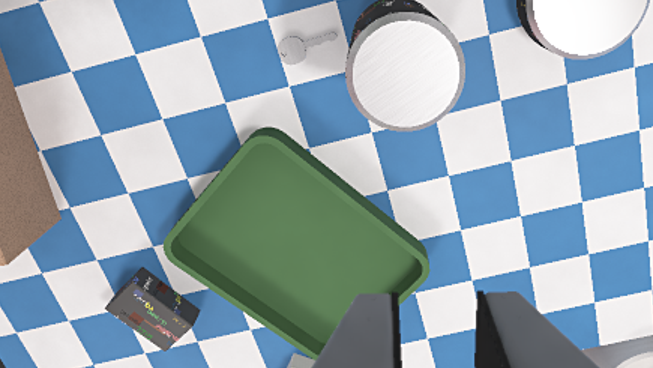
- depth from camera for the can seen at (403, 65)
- around 28.9cm
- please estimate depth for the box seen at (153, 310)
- around 48.3cm
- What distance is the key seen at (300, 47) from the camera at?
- around 40.7cm
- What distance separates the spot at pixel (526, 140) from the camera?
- around 42.5cm
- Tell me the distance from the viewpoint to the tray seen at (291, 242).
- around 47.2cm
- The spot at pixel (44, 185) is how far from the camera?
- around 46.3cm
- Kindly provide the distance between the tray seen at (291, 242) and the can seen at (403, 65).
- around 22.7cm
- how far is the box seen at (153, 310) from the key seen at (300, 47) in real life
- around 25.6cm
